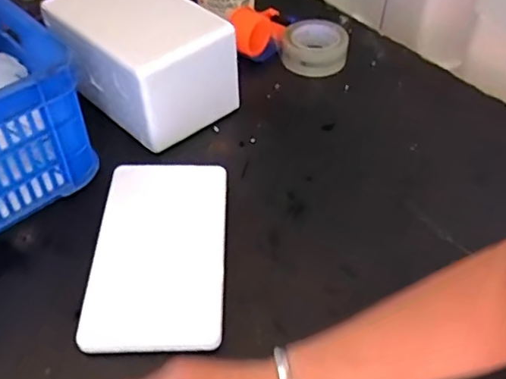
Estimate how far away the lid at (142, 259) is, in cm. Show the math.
Edges: (150, 164), (150, 352)
Actual size ≈ 22.0 cm
Apparent size = 352 − 164 = 188 px
Focal length ≈ 540 px
Depth = focal length × actual size / apparent size = 540 × 22.0 / 188 = 63.2 cm
